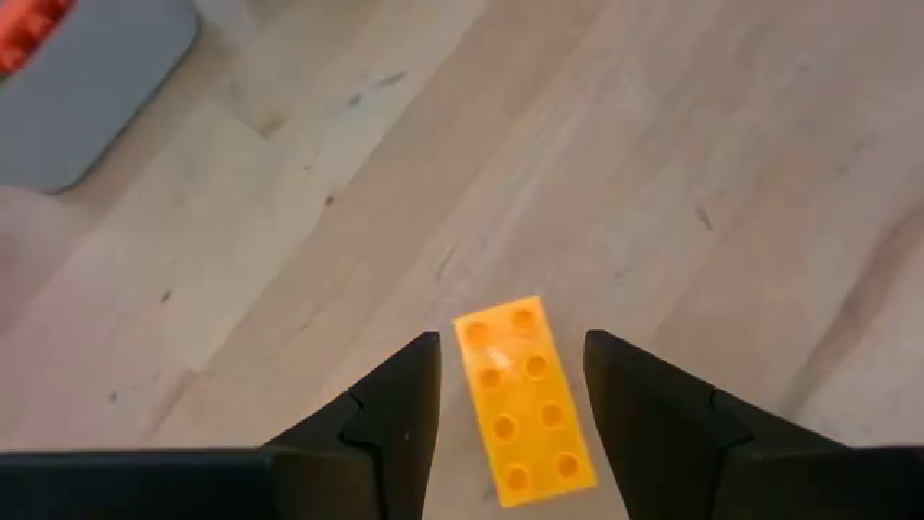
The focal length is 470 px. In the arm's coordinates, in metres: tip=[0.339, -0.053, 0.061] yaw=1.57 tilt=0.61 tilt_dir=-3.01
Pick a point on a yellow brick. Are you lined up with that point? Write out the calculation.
Yellow brick: pixel (523, 400)
Spot straight below the gripper: (509, 358)
Error right in the picture ≈ 0.004 m
Error up in the picture ≈ -0.014 m
Picture right, in the arm's axes = (cos(yaw), sin(yaw)) = (cos(1.57), sin(1.57)) = (0.001, 1.000)
Picture up, in the arm's axes = (-sin(yaw), cos(yaw)) = (-1.000, 0.001)
Move = error right × picture right + error up × picture up = 0.004 × (0.001, 1.000) + (-0.014) × (-1.000, 0.001) = (0.014, 0.004) m
Goal = tip + move = (0.339, -0.053) + (0.014, 0.004) = (0.353, -0.049) m
Length of the move = √(0.014² + 0.004²) = 0.015 m
Lined up (within 0.02 m)? 0.015 < 0.02, so yes
